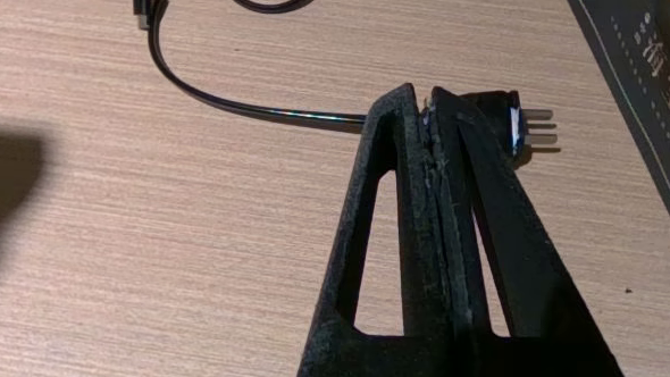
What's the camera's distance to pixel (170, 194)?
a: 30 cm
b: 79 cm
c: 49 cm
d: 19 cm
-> a: 30 cm
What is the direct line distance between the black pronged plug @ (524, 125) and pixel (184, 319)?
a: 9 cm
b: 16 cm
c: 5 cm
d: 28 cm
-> b: 16 cm
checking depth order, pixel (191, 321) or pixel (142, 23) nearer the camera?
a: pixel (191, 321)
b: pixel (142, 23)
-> a: pixel (191, 321)
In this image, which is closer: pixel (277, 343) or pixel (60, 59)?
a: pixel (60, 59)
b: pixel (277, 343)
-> b: pixel (277, 343)
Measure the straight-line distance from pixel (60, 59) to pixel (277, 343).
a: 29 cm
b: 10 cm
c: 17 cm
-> c: 17 cm
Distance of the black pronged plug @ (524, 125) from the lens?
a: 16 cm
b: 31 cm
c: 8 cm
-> b: 31 cm
